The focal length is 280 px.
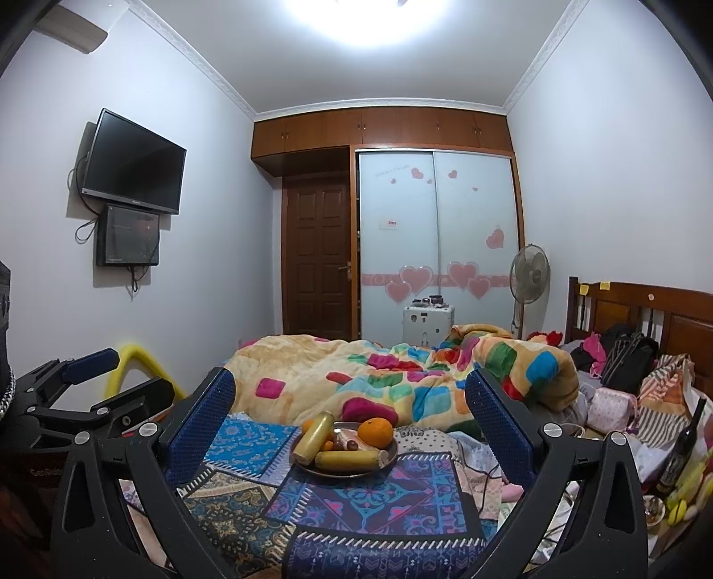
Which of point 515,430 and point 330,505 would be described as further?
point 330,505

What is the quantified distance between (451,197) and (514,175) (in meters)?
0.69

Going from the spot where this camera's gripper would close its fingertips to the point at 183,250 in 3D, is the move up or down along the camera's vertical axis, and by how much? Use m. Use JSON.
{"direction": "up", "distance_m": 0.331}

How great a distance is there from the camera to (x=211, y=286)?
1.90m

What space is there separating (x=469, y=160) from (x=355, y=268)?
143.8 centimetres

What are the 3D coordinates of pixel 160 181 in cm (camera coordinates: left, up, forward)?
(104.8, 63.3, 117.5)

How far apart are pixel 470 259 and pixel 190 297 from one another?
2.19 m

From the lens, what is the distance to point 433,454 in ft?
1.39

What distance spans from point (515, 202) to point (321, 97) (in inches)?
80.16

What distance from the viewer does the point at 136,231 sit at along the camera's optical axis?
3.491 ft

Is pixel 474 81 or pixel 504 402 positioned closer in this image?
pixel 504 402

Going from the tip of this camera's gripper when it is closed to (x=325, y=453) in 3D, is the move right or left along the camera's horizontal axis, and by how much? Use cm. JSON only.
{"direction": "left", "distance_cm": 3.8}

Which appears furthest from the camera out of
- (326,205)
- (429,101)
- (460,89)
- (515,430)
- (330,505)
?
(326,205)

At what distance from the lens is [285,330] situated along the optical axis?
123.03 inches

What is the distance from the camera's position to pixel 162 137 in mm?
1105

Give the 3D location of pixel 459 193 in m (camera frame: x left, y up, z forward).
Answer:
(-0.960, 0.883, 2.145)

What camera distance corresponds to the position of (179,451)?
0.07 meters

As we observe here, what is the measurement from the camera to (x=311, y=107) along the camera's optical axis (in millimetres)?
2209

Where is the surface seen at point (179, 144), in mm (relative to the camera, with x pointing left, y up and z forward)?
(1112, 996, 1356)

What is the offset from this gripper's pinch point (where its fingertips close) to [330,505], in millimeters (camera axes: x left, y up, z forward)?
(26, -262, 180)

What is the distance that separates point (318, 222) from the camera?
296.7 centimetres

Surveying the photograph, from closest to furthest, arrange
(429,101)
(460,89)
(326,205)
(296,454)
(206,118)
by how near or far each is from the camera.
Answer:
(296,454) → (206,118) → (460,89) → (429,101) → (326,205)

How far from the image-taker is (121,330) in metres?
1.04

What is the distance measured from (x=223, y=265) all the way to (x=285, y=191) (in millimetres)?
1369

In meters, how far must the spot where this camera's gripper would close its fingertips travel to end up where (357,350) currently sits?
1.11

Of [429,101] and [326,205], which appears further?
[326,205]

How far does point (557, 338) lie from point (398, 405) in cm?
112.0
